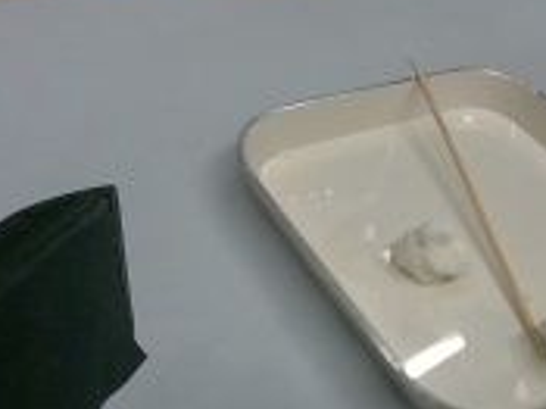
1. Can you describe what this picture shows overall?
A shallow cream-coloured tray with a darker metallic-looking rim sits on a plain grey surface. Inside it are a small whitish lump and a thin wooden stick leaning over the far edge, with part of another lump near the stick's lower end. A dark, angular object, possibly part of the gripper, juts in from the lower left.
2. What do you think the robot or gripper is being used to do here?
It's not certain, but it may be about to handle the stick or the soft-looking lump.
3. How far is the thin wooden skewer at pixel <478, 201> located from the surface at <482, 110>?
7.2 cm
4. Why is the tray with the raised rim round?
It isn't round; it has straight sides and rounded corners.
